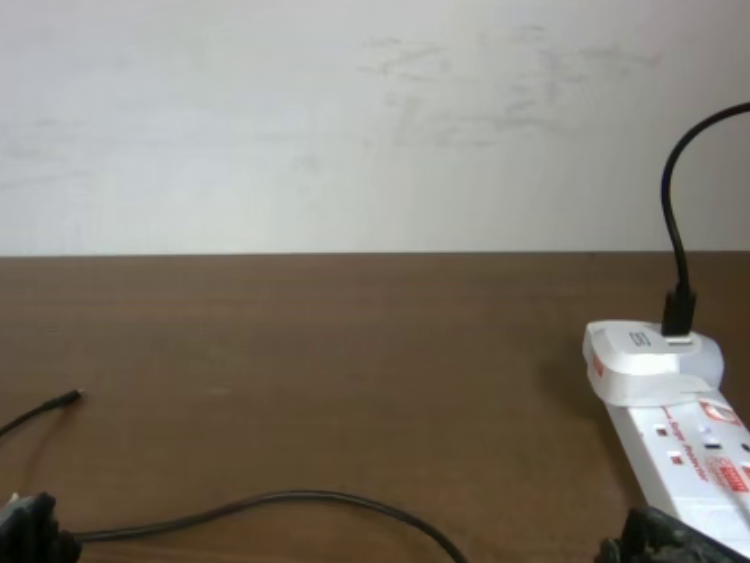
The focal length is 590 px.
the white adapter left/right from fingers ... right by 18.4 cm
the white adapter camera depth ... 29.1 cm
